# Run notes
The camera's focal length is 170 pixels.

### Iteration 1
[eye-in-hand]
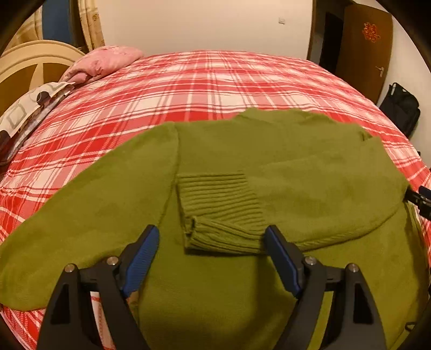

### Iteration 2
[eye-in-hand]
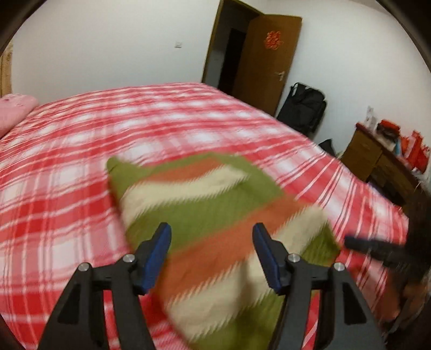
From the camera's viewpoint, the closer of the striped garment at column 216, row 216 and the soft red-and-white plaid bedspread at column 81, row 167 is the striped garment.
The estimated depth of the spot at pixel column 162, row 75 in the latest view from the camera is 1664 mm.
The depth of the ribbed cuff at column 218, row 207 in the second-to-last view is 131 mm.
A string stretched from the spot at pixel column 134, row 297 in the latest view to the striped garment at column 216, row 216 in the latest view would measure 142 mm.
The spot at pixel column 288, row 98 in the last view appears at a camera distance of 1861 mm.
